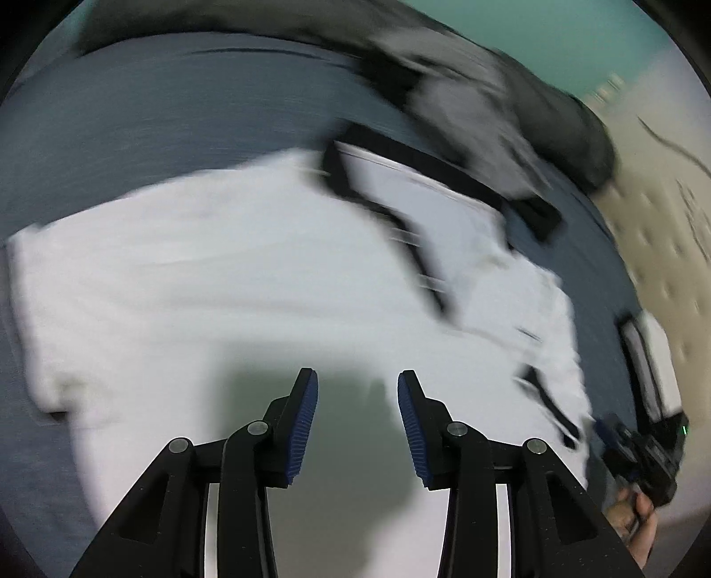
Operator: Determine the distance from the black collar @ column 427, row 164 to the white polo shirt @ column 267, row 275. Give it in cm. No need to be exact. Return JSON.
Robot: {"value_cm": 25}
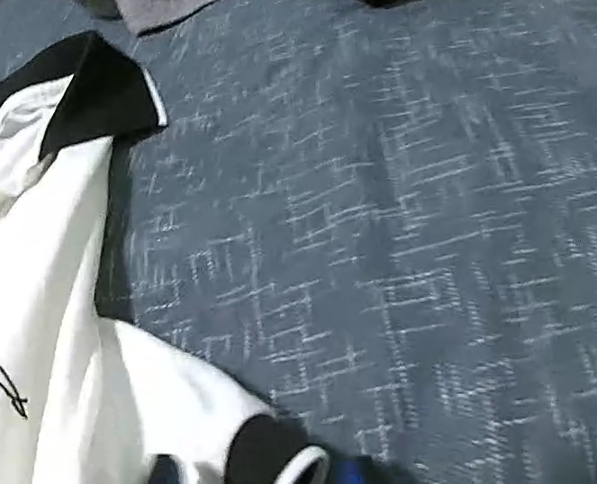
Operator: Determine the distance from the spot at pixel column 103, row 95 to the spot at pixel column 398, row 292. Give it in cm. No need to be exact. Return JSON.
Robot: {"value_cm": 17}
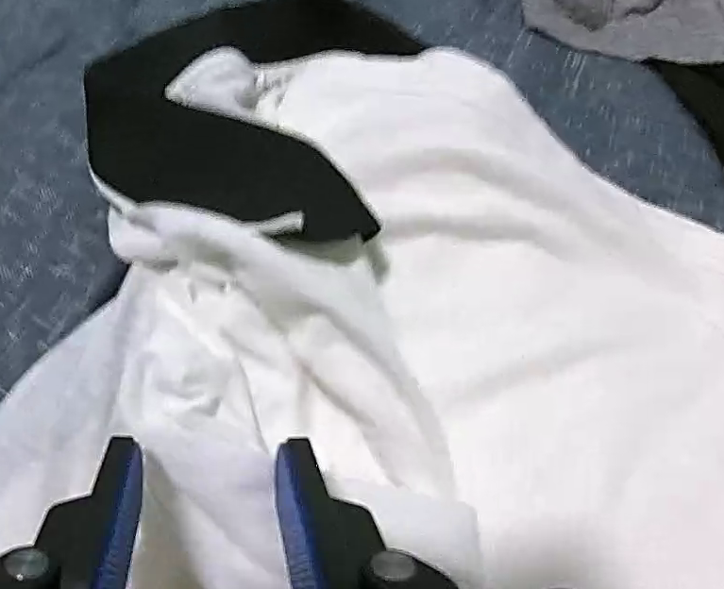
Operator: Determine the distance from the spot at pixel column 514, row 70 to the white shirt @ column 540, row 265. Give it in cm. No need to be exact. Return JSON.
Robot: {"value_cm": 13}
